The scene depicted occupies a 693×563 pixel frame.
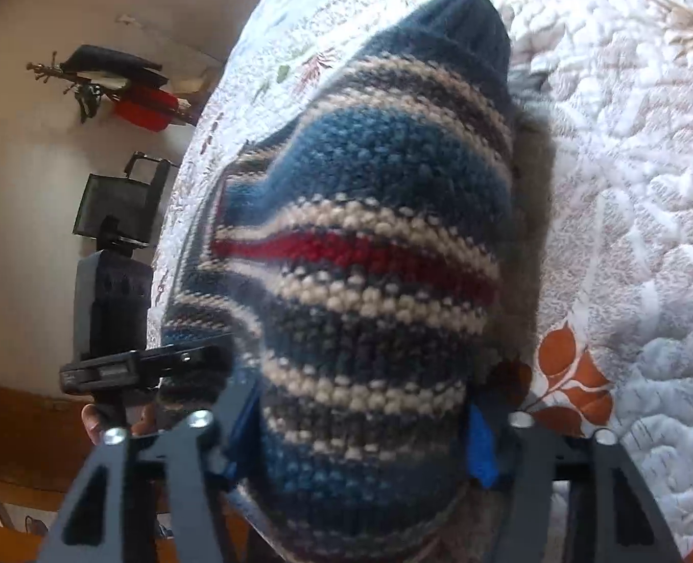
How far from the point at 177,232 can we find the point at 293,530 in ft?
1.91

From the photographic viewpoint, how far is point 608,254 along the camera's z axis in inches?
3.65

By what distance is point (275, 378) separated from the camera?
0.277 feet

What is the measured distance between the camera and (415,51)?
0.284ft

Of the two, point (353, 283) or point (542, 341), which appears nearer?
point (353, 283)

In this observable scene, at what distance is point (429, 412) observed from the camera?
0.08 meters

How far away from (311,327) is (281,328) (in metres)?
0.01

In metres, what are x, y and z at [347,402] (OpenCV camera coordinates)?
(0.000, 0.031, 0.077)

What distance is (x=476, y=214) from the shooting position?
88 mm

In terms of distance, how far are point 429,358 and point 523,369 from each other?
63mm

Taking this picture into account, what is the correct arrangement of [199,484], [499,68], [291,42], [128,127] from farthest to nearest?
[128,127] > [291,42] > [499,68] > [199,484]

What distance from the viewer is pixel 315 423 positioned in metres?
0.08

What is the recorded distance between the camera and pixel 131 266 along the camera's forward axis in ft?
0.72

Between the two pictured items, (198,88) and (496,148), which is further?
(198,88)

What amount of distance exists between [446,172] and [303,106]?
28.2 cm

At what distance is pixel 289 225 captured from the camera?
3.48 inches

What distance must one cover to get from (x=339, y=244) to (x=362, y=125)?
0.04 m

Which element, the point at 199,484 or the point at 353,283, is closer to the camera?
the point at 199,484

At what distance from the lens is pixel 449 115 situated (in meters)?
0.09

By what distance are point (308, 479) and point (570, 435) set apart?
102mm

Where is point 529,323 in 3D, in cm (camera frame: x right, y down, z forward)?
(7.7, 1.8, 11.5)

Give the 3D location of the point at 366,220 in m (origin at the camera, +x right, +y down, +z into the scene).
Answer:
(0.005, -0.015, 0.079)

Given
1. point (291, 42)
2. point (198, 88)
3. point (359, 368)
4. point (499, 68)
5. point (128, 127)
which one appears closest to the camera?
point (359, 368)
